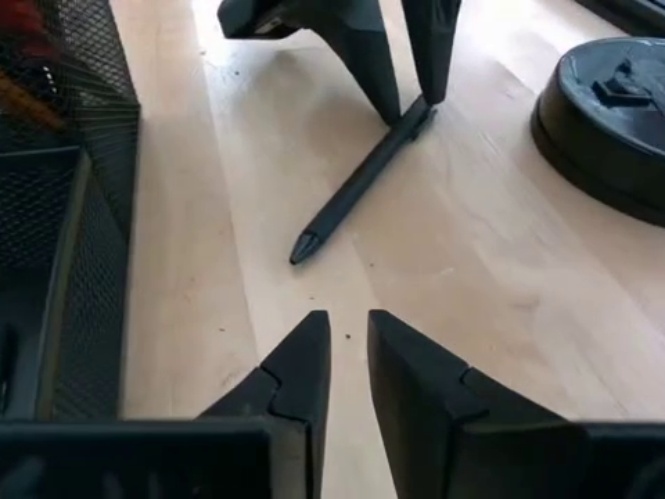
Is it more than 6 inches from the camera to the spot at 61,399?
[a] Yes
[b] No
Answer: [b] No
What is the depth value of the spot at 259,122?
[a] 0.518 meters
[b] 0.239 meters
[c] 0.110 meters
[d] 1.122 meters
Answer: [b] 0.239 meters
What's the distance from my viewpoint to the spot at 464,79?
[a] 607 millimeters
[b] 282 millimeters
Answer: [b] 282 millimeters
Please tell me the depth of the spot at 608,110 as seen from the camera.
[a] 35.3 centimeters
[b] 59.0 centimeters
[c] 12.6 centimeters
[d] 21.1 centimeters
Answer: [d] 21.1 centimeters
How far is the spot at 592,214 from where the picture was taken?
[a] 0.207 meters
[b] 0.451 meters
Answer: [a] 0.207 meters
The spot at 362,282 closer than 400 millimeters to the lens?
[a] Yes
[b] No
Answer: [a] Yes
